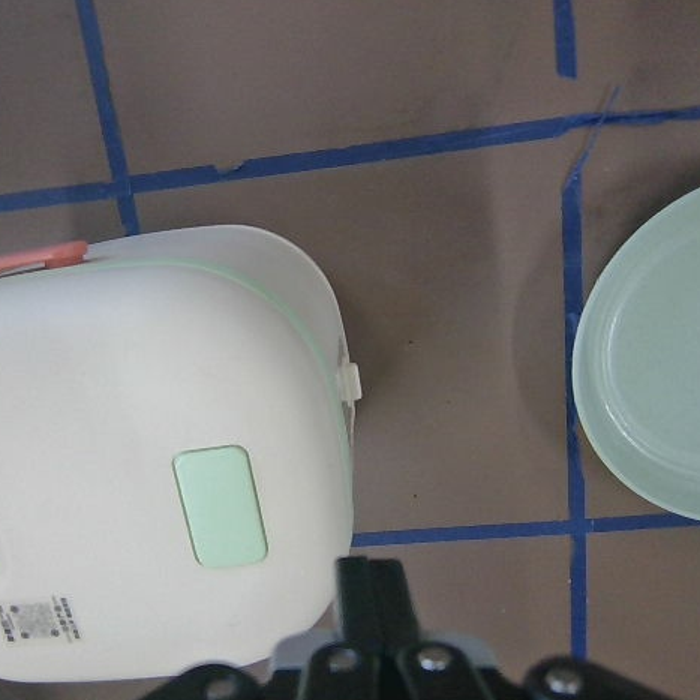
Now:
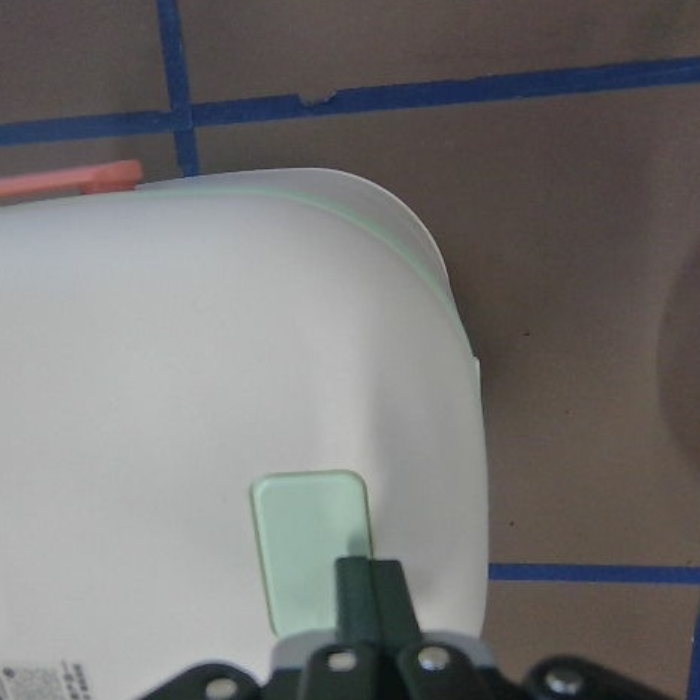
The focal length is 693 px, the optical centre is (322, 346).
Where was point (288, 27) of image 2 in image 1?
[202, 114]
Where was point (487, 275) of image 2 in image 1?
[375, 297]
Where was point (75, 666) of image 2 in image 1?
[62, 599]
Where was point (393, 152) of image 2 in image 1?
[292, 206]
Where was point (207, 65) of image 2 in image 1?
[140, 145]
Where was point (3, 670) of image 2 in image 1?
[10, 608]
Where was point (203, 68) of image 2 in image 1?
[137, 148]
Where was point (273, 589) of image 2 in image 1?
[194, 531]
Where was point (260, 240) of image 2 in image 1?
[167, 298]
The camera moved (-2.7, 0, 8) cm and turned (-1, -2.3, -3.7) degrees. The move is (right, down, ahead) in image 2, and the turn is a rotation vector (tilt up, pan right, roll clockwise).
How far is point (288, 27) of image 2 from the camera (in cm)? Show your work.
Match in image 1: (202, 114)
Lens distortion: small
With the camera's turn undone = (202, 114) rotated by (1, 2.3, 3.7) degrees = (245, 95)
Shift in y = 95 - 27 = 68 px
Pixels from centre = 95 - 346 = -251 px
Depth = (focal length * move down - pixels from centre * move ahead) / shift = (693 * 0 - (-251) * 8) / 68 = (0 - (-2008)) / 68 = 2008 / 68 = 29.5 cm
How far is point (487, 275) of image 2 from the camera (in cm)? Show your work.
Match in image 1: (375, 297)
Lens distortion: small
With the camera's turn undone = (375, 297) rotated by (1, 2.3, 3.7) degrees = (407, 289)
Shift in x = 407 - 487 = -80 px
Pixels from centre = 407 - 322 = 85 px
Depth = (focal length * move right - pixels from centre * move ahead) / shift = (693 * (-2.7) - 85 * 8) / (-80) = (-1871.1 - 680) / (-80) = -2551.1 / (-80) = 31.9 cm
